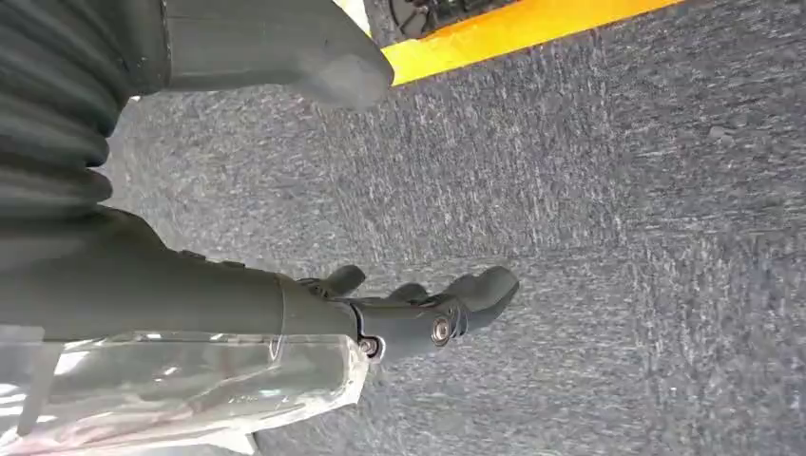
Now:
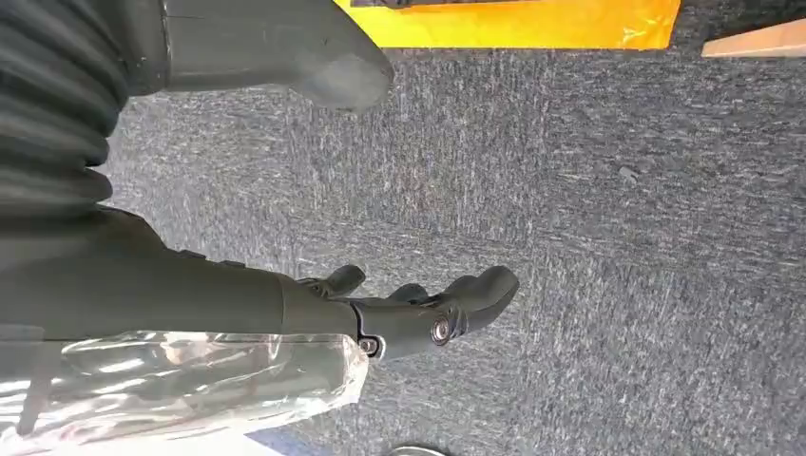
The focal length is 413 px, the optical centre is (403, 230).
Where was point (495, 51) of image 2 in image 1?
[533, 49]
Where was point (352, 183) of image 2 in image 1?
[410, 225]
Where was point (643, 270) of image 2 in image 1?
[774, 237]
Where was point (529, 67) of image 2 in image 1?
[574, 54]
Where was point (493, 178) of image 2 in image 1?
[563, 179]
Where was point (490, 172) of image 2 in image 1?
[558, 174]
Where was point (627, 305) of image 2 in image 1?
[765, 284]
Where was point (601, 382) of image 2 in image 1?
[758, 386]
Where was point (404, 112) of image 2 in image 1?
[450, 137]
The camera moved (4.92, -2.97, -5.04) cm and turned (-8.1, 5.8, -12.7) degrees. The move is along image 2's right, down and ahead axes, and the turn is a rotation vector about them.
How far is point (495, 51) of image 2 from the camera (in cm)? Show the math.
Same point in image 1: (533, 49)
Lens distortion: small
With the camera's turn undone = (533, 49) rotated by (8.1, -5.8, 12.7) degrees = (540, 13)
Parallax in x = 540 - 495 = 45 px
Pixels from centre = 540 - 403 = 137 px
Depth = (focal length * move right - pixels from centre * move ahead) / parallax = (413 * 4.92 - 137 * (-5.04)) / 45 = (2031.96 - (-690.48)) / 45 = 2722.44 / 45 = 60.5 cm
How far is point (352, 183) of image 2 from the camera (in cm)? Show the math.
Same point in image 1: (410, 225)
Lens distortion: small
With the camera's turn undone = (410, 225) rotated by (8.1, -5.8, 12.7) degrees = (376, 163)
Parallax in x = 376 - 352 = 24 px
Pixels from centre = 376 - 403 = -27 px
Depth = (focal length * move right - pixels from centre * move ahead) / parallax = (413 * 4.92 - (-27) * (-5.04)) / 24 = (2031.96 - 136.08) / 24 = 1895.88 / 24 = 79.0 cm
